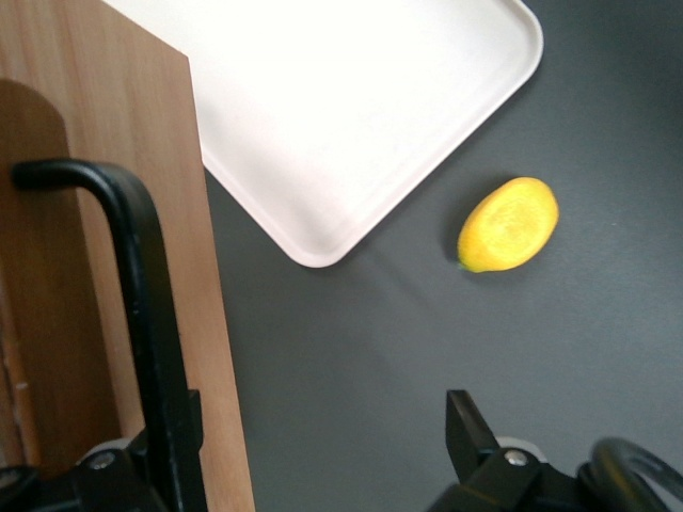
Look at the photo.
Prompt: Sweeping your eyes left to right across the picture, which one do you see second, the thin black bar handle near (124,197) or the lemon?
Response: the lemon

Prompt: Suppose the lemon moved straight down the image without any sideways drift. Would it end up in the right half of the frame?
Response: yes

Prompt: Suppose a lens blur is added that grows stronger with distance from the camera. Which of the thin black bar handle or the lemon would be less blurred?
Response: the thin black bar handle

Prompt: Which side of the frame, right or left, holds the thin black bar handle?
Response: left

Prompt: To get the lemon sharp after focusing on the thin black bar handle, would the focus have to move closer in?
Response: no

